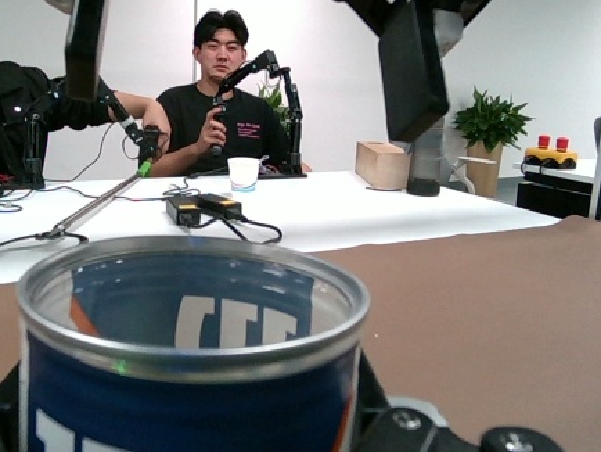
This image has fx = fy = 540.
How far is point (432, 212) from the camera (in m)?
1.11
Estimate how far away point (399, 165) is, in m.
1.35
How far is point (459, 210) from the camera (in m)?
1.15
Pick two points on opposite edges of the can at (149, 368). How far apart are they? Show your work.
Actual size ~ 6.9 cm
Opposite edges: (21, 368), (355, 368)
Size in pixels = 355 - 21 = 334 px
